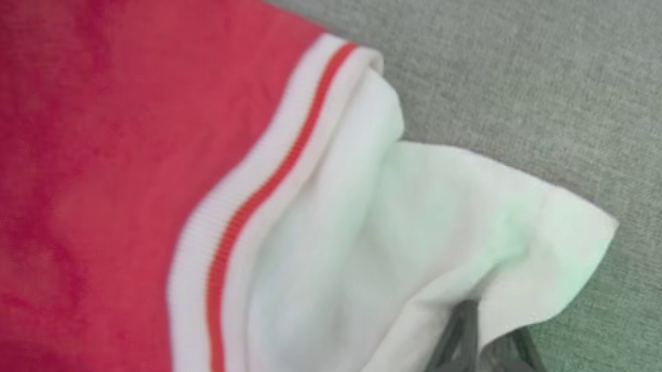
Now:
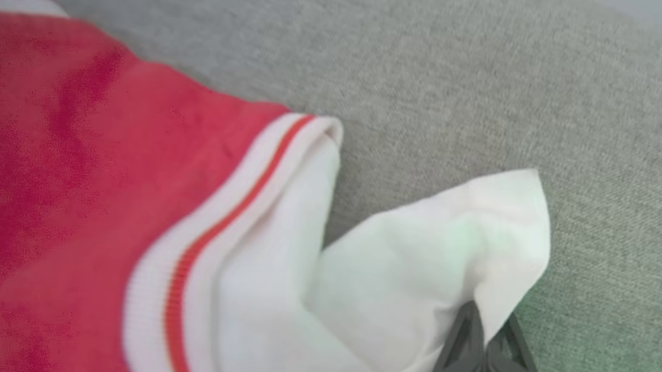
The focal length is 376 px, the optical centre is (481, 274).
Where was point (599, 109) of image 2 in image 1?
out of view
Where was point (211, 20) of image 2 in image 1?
out of view
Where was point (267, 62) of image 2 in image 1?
out of view
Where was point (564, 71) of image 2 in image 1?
out of view
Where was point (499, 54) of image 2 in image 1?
out of view
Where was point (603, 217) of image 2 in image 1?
[647, 72]
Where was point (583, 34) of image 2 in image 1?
out of view
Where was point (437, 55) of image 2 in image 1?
out of view
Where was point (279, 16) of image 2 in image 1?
out of view
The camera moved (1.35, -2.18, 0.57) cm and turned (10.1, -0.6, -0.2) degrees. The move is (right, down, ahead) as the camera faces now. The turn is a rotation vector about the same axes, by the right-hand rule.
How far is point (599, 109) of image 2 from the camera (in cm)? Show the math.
Same point in image 1: out of view, so can't triangulate
Estimated depth ≈ 11.7 cm
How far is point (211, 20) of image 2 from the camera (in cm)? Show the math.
Same point in image 1: out of view, so can't triangulate
Estimated depth ≈ 11.5 cm
